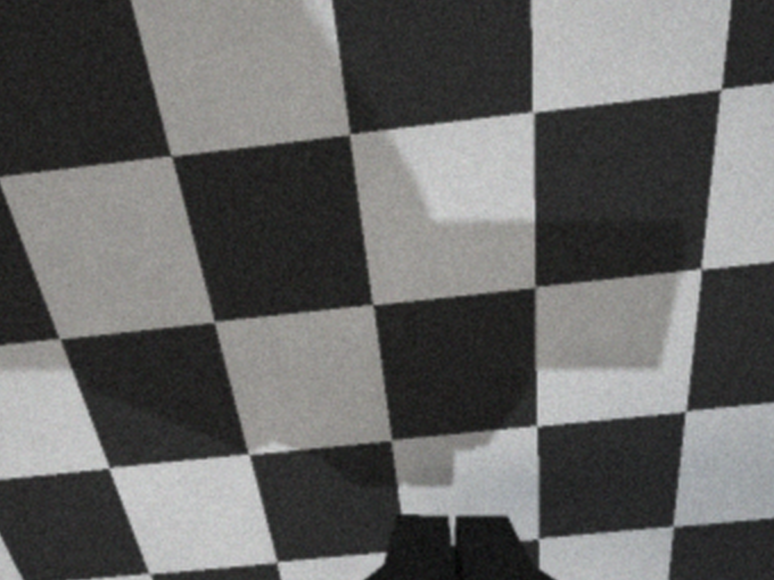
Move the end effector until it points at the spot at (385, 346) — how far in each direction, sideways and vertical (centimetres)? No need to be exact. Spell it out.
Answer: One centimetre to the left; three centimetres up.
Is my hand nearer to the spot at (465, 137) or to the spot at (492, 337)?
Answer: The spot at (492, 337).
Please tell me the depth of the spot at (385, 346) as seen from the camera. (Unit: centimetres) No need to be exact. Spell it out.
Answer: Eleven centimetres.
